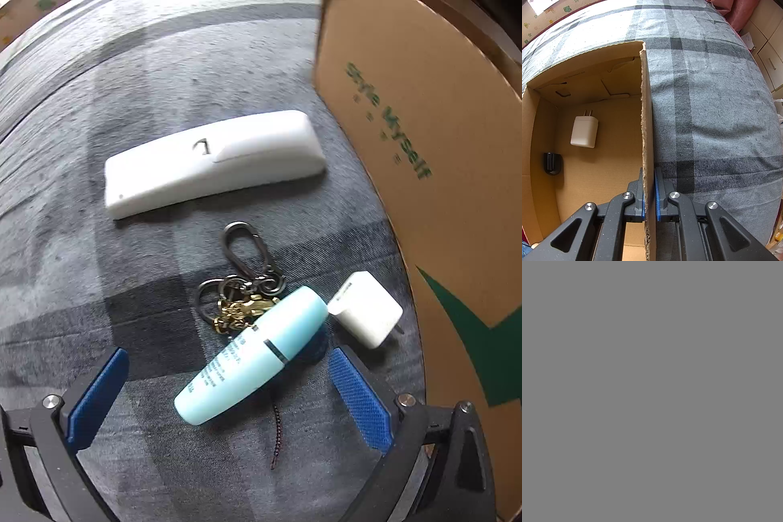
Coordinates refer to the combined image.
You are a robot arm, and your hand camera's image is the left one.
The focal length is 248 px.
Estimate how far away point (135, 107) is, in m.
0.15
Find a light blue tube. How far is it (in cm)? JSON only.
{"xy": [251, 357], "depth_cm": 10.4}
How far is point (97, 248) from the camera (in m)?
0.14
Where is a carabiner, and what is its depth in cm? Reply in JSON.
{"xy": [270, 272], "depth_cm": 13.0}
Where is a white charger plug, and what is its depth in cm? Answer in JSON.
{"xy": [366, 310], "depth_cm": 10.3}
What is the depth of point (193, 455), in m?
0.12
